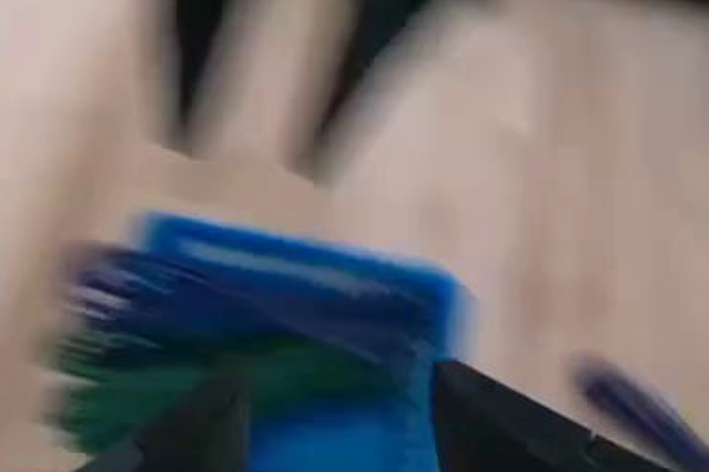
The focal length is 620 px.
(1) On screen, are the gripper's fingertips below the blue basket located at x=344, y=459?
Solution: No.
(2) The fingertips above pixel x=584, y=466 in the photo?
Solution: Yes.
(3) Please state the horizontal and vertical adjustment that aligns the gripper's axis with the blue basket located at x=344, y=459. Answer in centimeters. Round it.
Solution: Right by 2 cm and down by 13 cm.
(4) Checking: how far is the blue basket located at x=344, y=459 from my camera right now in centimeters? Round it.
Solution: 31 cm.
